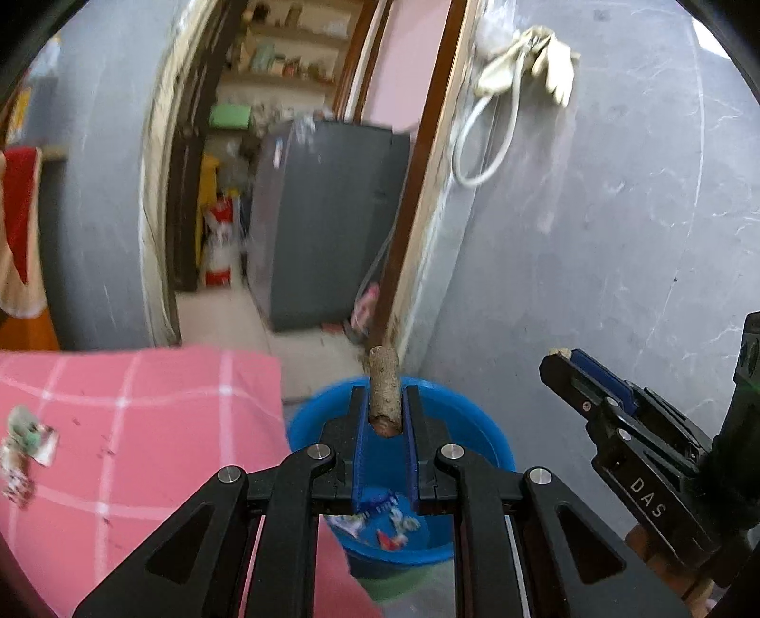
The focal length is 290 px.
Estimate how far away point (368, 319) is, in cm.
117.2
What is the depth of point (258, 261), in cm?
117.5
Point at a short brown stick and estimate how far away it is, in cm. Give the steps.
Pixel: (383, 386)
Edge pixels: (370, 392), (400, 390)
Size in the image = √((400 − 370)² + (392 − 390)²) = 30 px
True size ≈ 1.2 cm
Depth = focal length × true size ÷ size in the image = 290 × 1.2 ÷ 30 = 11.6 cm
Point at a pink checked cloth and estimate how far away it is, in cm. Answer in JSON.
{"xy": [143, 409], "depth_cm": 17.2}
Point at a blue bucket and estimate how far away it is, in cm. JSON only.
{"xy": [485, 430], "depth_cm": 34.9}
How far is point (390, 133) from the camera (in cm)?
94.0
